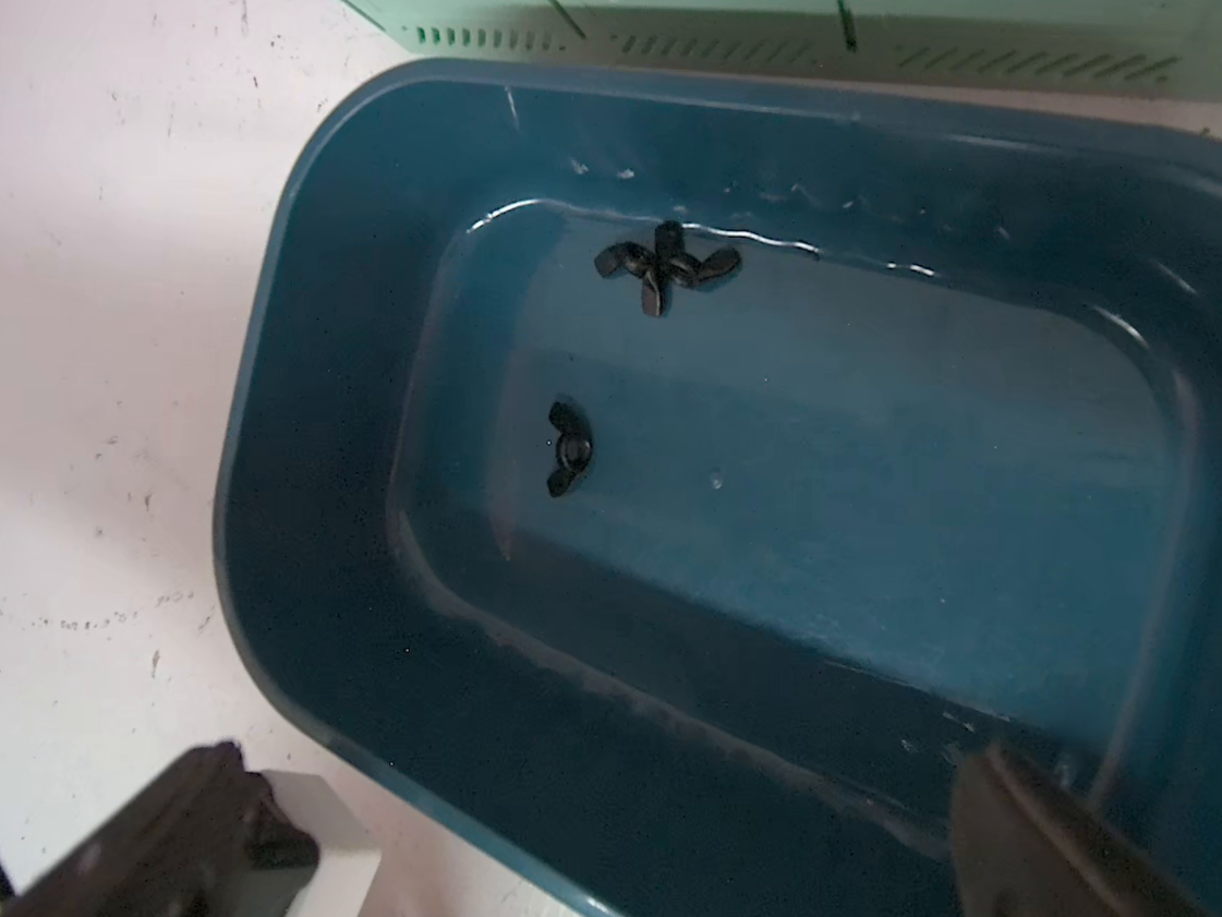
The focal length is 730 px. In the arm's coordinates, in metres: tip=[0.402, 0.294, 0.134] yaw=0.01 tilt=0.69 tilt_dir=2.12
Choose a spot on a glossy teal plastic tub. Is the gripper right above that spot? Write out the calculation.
Glossy teal plastic tub: at (1032, 470)
Spot straight below the gripper: (785, 622)
Error right in the image ≈ 0.061 m
Error up in the image ≈ 0.039 m
Image right, in the arm's axes = (cos(yaw), sin(yaw)) = (cos(0.01), sin(0.01)) = (1.000, 0.010)
Image up, in the arm's axes = (-sin(yaw), cos(yaw)) = (-0.010, 1.000)
Move = error right × image right + error up × image up = 0.061 × (1.000, 0.010) + 0.039 × (-0.010, 1.000) = (0.061, 0.040) m
New position = tip + move = (0.402, 0.294) + (0.061, 0.040) = (0.463, 0.334) m
Length of the move = √(0.061² + 0.040²) = 0.073 m
Lined up (within 0.02 m)? 0.073 ≥ 0.02, so no
